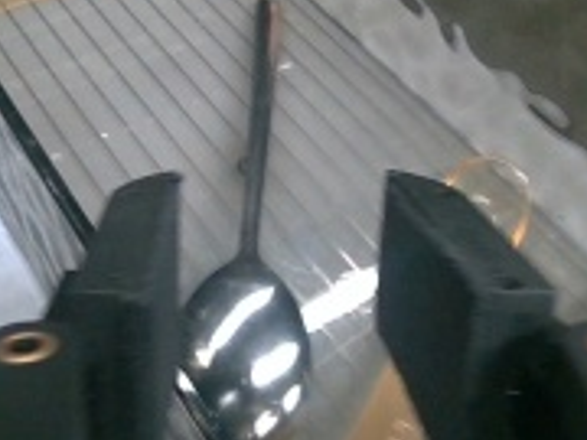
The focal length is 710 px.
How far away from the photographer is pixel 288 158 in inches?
9.35

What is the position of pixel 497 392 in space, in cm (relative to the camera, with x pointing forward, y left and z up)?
(8.1, -2.2, -1.9)

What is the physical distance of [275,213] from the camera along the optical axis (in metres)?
0.224

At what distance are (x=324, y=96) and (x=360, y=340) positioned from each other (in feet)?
0.313

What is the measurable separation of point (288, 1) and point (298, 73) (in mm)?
42

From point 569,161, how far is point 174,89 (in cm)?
13.1

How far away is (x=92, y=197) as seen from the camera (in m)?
0.215

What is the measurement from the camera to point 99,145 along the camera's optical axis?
227 mm

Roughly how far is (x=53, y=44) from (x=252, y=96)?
77mm

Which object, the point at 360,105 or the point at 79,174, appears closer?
the point at 79,174

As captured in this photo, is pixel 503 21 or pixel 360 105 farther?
pixel 360 105

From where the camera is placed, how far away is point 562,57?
209mm

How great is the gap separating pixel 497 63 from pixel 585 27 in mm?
33

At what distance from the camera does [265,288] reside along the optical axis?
0.194 m

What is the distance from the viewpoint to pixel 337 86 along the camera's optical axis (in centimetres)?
26.1

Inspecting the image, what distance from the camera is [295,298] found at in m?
0.208

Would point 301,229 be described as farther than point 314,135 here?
No

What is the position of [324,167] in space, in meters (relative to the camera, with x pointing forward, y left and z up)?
(0.238, -0.010, 0.018)

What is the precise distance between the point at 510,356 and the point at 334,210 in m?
0.150

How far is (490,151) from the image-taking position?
0.822 feet

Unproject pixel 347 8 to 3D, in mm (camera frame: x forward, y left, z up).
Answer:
(274, -20, 82)
